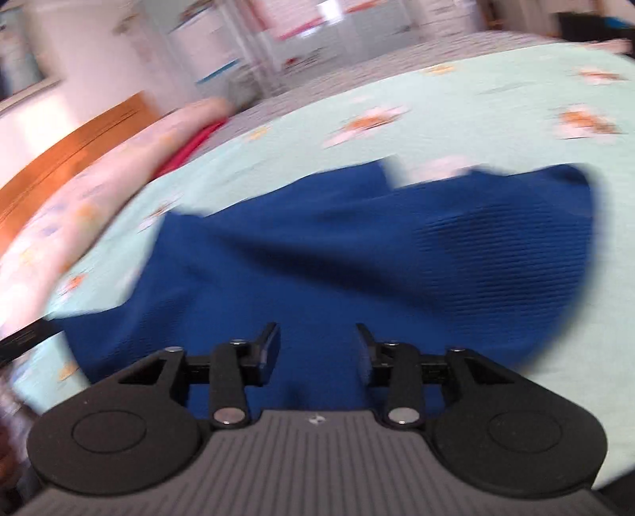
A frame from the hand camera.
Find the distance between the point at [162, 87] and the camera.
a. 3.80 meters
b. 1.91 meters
b
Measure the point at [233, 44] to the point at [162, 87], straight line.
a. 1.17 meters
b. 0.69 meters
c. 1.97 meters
b
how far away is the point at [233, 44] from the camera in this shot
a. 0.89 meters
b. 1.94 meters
b
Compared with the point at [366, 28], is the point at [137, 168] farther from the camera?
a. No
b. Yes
a
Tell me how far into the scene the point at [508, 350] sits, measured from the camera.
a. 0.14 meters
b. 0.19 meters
a
